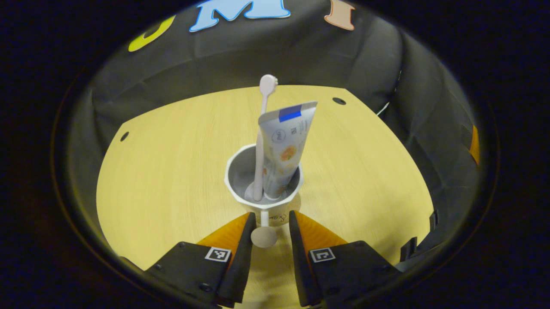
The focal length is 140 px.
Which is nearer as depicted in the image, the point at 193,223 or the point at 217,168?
the point at 193,223

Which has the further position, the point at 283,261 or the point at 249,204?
the point at 283,261

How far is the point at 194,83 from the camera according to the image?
1.334 ft

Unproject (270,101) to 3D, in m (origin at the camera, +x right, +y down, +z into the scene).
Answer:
(-0.013, -0.220, 0.424)

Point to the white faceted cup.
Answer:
(263, 184)

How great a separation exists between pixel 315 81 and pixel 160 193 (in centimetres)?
69.5

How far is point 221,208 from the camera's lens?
0.223 metres

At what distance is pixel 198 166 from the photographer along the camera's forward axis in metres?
0.269

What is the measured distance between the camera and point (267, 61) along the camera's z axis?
39.0 cm

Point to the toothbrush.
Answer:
(259, 154)

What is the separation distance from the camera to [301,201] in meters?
0.243

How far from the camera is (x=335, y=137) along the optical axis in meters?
0.345

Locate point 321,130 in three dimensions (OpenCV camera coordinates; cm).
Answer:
(12.9, -8.8, 35.7)

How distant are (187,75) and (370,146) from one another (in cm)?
70.8

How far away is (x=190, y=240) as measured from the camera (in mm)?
176

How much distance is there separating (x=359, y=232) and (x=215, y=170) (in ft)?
1.089

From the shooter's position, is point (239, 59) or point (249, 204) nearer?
point (249, 204)

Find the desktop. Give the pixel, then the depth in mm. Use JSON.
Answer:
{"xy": [163, 171], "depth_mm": 249}

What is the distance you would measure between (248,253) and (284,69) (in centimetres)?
59.9

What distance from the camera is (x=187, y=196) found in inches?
8.95
